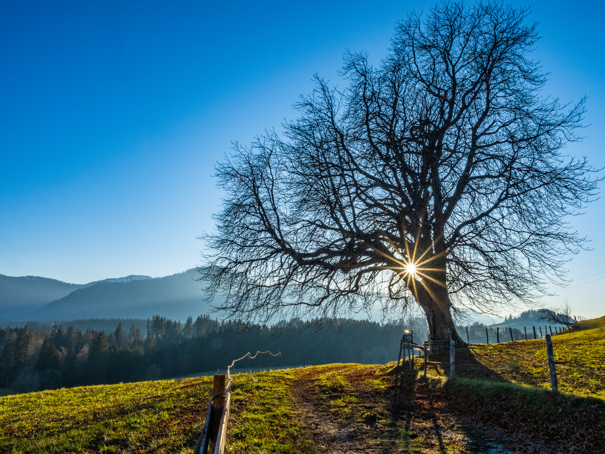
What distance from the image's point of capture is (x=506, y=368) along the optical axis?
444 inches

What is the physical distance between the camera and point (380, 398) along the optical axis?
9797 millimetres

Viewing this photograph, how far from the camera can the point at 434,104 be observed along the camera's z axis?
12594 millimetres

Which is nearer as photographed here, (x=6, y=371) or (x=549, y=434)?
(x=549, y=434)

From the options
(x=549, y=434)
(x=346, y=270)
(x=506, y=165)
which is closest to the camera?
(x=549, y=434)

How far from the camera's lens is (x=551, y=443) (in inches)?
210

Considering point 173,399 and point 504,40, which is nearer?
point 173,399

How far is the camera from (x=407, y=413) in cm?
799

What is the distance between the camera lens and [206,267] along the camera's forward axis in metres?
12.5

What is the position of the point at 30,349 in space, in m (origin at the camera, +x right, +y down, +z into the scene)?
(-69.78, 31.52, 75.94)

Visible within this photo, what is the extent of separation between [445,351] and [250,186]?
12059 millimetres

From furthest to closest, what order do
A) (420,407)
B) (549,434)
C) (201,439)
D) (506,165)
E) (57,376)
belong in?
(57,376)
(506,165)
(420,407)
(549,434)
(201,439)

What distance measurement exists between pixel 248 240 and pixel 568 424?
10603 millimetres

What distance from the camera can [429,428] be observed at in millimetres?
6719

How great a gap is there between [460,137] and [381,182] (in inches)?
136

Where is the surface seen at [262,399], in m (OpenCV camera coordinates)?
(-1.27, 5.47, 9.36)

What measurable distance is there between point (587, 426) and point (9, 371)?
10599cm

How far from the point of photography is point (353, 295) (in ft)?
47.8

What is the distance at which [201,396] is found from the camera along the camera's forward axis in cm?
948

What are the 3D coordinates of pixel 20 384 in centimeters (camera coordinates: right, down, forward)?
(-6310, 3534, 6631)

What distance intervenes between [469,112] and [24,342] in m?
103

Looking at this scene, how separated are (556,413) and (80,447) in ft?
31.0

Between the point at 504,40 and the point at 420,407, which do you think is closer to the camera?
the point at 420,407
